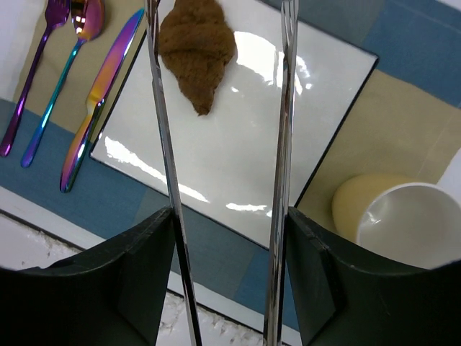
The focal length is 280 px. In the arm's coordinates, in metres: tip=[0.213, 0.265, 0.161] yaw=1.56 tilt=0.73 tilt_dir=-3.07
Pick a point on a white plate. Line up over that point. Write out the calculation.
White plate: pixel (252, 166)
Where the gripper would land: (240, 173)
Error right in the image ≈ 0.013 m
Error up in the image ≈ 0.008 m
Image right, in the arm's axes = (cos(yaw), sin(yaw)) = (cos(1.56), sin(1.56)) = (0.011, 1.000)
Image up, in the arm's axes = (-sin(yaw), cos(yaw)) = (-1.000, 0.011)
Move = error right * image right + error up * image up = 0.013 * (0.011, 1.000) + 0.008 * (-1.000, 0.011) = (-0.008, 0.013) m
New position = tip + move = (0.213, 0.265) + (-0.008, 0.013) = (0.205, 0.278) m
Length of the move = sqrt((-0.008)^2 + 0.013^2) = 0.015 m
Lined up before moving (within 0.02 m)? 0.015 < 0.02, so yes
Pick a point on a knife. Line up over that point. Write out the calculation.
Knife: pixel (101, 94)
Where the gripper would land: (240, 173)
Error right in the image ≈ -0.148 m
Error up in the image ≈ 0.085 m
Image right, in the arm's axes = (cos(yaw), sin(yaw)) = (cos(1.56), sin(1.56)) = (0.011, 1.000)
Image up, in the arm's axes = (-sin(yaw), cos(yaw)) = (-1.000, 0.011)
Move = error right * image right + error up * image up = -0.148 * (0.011, 1.000) + 0.085 * (-1.000, 0.011) = (-0.087, -0.147) m
New position = tip + move = (0.213, 0.265) + (-0.087, -0.147) = (0.126, 0.118) m
Length of the move = sqrt((-0.087)^2 + (-0.147)^2) = 0.171 m
Lined up before moving (within 0.02 m)? 0.171 >= 0.02, so no
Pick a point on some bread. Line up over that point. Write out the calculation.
Bread: pixel (196, 47)
Where the gripper would land: (240, 173)
Error right in the image ≈ -0.035 m
Error up in the image ≈ 0.116 m
Image right, in the arm's axes = (cos(yaw), sin(yaw)) = (cos(1.56), sin(1.56)) = (0.011, 1.000)
Image up, in the arm's axes = (-sin(yaw), cos(yaw)) = (-1.000, 0.011)
Move = error right * image right + error up * image up = -0.035 * (0.011, 1.000) + 0.116 * (-1.000, 0.011) = (-0.116, -0.034) m
New position = tip + move = (0.213, 0.265) + (-0.116, -0.034) = (0.097, 0.231) m
Length of the move = sqrt((-0.116)^2 + (-0.034)^2) = 0.121 m
Lined up before moving (within 0.02 m)? 0.121 >= 0.02, so no
